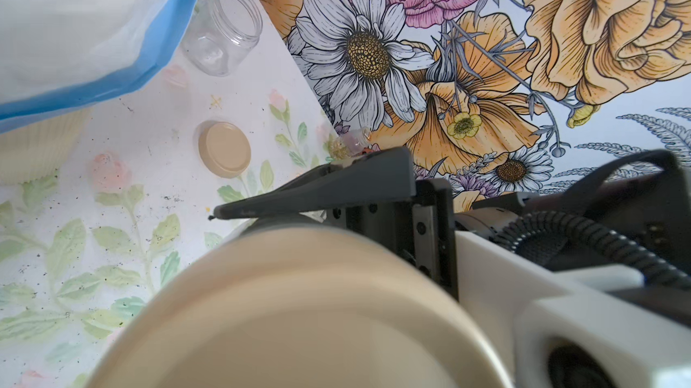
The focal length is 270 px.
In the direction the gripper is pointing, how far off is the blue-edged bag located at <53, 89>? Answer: It's 0.076 meters.
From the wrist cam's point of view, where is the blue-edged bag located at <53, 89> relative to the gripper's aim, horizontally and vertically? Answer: 0.119 meters left and 0.078 meters up in the gripper's own frame.
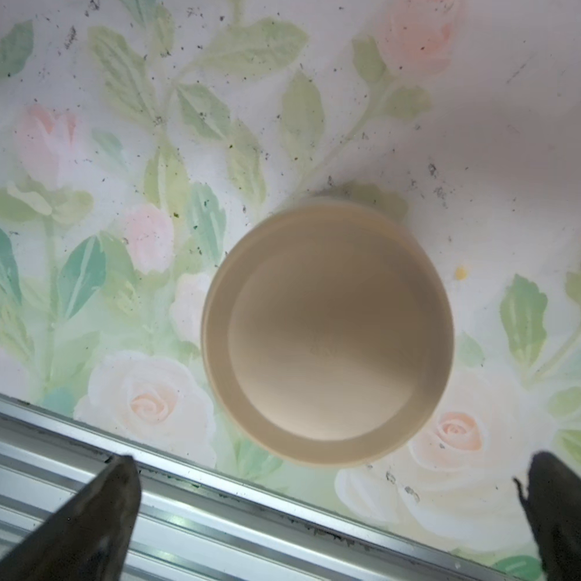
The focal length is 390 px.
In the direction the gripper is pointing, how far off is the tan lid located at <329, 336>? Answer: It's 0.042 meters.
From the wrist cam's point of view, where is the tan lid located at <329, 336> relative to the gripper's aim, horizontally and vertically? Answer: 0.002 meters left and 0.005 meters up in the gripper's own frame.
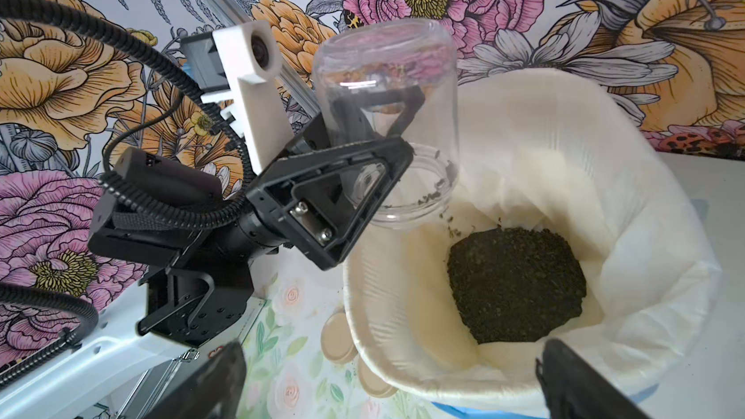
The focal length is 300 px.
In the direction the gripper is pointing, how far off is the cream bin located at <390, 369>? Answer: It's 0.078 meters.
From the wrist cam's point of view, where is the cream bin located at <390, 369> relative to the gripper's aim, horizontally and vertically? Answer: 0.003 meters left and 0.127 meters down in the gripper's own frame.
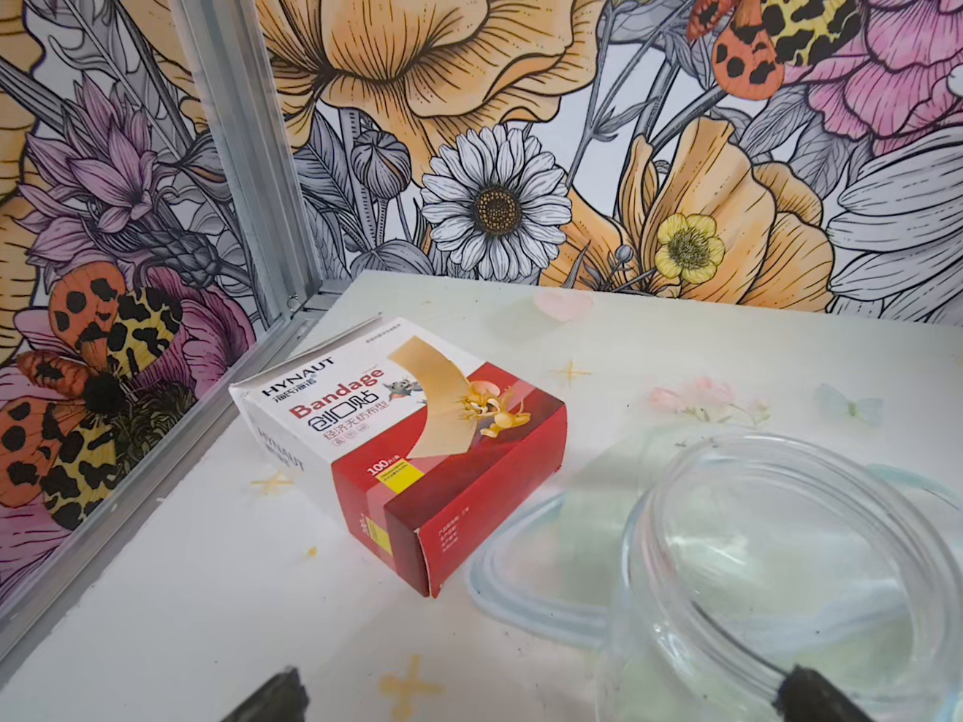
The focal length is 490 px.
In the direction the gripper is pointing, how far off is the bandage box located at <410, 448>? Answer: It's 0.130 meters.
